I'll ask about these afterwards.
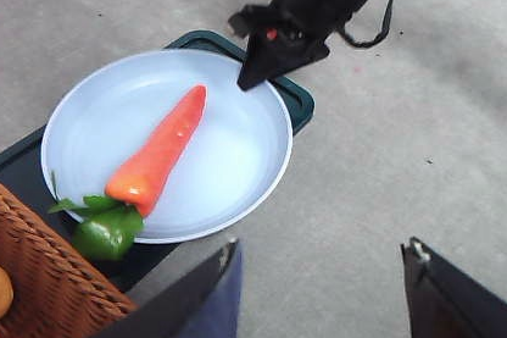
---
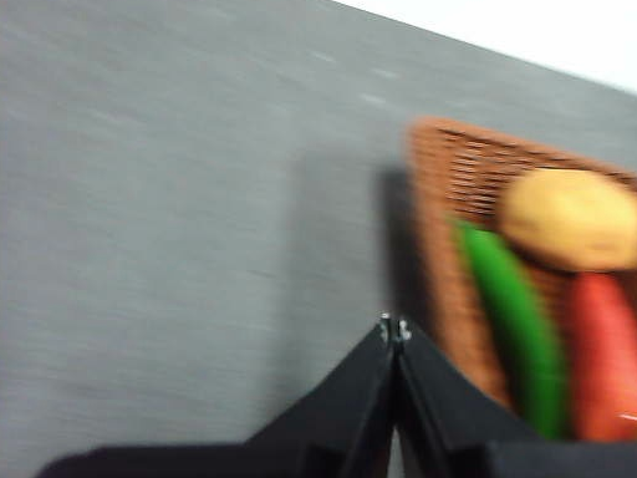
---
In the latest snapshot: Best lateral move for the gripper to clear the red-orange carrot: left.
